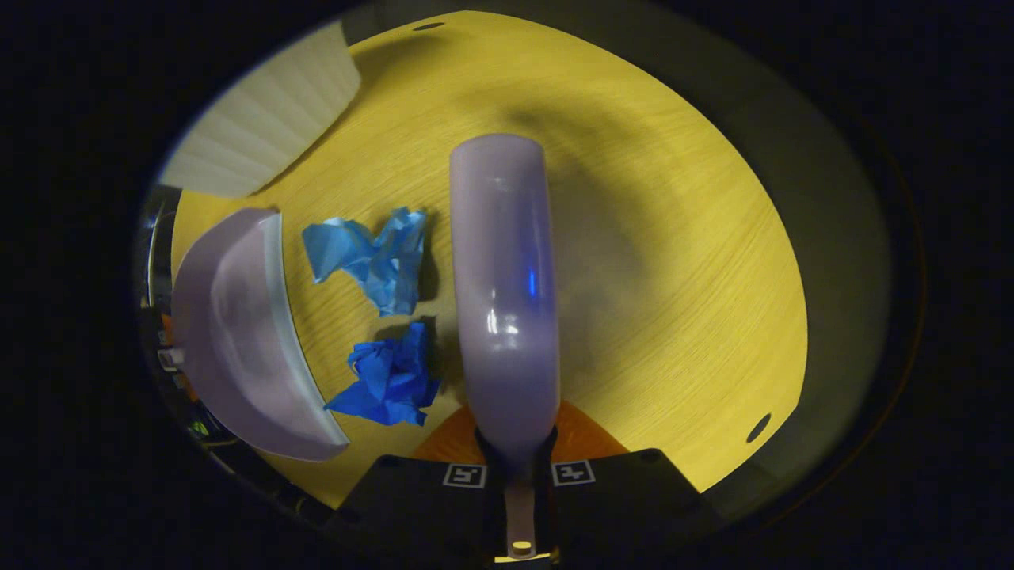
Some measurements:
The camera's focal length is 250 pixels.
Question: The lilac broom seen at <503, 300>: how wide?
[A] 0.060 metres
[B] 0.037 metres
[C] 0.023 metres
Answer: B

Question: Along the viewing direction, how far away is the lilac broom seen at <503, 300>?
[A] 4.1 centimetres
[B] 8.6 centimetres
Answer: B

